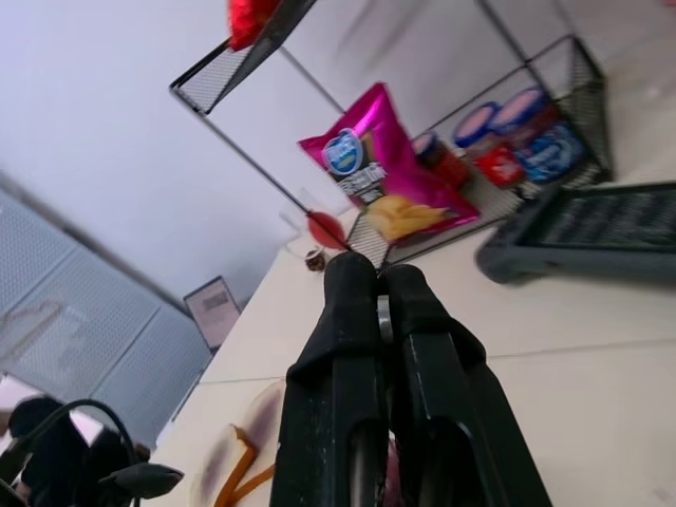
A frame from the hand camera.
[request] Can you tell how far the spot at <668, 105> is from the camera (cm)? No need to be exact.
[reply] 39 cm
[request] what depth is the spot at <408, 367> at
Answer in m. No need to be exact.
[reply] 0.06 m
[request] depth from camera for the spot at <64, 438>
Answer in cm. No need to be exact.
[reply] 32 cm
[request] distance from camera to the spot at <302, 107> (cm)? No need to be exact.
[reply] 74 cm
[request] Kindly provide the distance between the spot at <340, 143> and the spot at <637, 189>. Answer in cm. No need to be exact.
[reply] 30 cm
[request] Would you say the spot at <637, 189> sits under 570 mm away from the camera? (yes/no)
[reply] Yes
